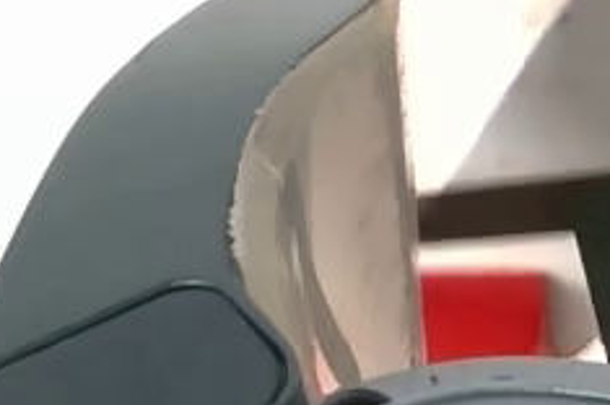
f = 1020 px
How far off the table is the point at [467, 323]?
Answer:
It's 0.00 m up.
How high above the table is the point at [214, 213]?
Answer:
Its height is 0.13 m.
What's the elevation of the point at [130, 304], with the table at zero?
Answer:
Its height is 0.14 m.
